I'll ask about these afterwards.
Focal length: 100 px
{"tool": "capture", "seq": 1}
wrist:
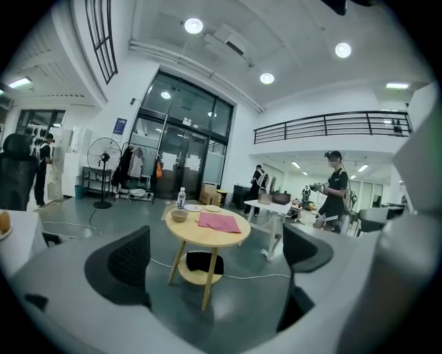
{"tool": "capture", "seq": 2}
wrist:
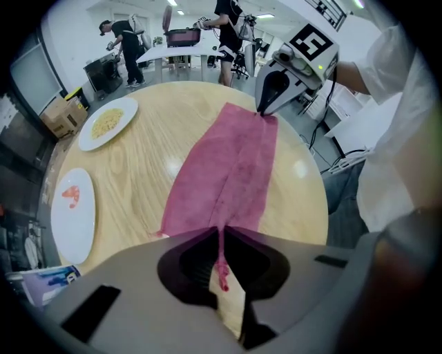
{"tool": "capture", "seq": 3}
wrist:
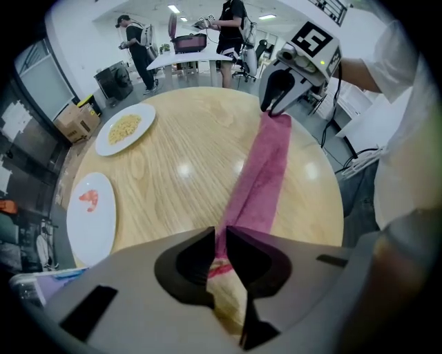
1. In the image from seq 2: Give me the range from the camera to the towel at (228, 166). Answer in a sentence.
The z-distance from the camera to the towel at (228, 166) is 15 cm.
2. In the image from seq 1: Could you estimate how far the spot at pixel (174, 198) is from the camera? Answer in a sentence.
The estimated depth of the spot at pixel (174, 198) from the camera is 341 cm.
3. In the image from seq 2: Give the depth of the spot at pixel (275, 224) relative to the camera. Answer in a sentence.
The scene depth at the spot at pixel (275, 224) is 13 cm.
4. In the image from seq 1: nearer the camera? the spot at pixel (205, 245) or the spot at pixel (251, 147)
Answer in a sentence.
Of the spot at pixel (205, 245) and the spot at pixel (251, 147), nearest the camera position is the spot at pixel (205, 245).
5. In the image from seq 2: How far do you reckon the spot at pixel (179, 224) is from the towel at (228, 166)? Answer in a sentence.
A straight line from the spot at pixel (179, 224) to the towel at (228, 166) would be 10 cm long.
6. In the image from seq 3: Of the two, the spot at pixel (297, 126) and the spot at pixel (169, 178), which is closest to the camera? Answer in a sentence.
The spot at pixel (297, 126) and the spot at pixel (169, 178) differ in depth, and the closer of them is the spot at pixel (169, 178).
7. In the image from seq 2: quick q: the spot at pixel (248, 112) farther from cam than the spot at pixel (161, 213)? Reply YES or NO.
YES
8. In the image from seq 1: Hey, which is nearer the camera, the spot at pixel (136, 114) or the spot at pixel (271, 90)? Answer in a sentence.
Of the spot at pixel (136, 114) and the spot at pixel (271, 90), the camera is closer to the spot at pixel (136, 114).
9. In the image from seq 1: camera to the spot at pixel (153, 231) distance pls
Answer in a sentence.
The camera is separated from the spot at pixel (153, 231) by 139 cm.
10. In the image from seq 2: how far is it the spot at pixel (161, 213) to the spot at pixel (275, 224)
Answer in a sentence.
The spot at pixel (161, 213) and the spot at pixel (275, 224) sit about 16 cm from each other.
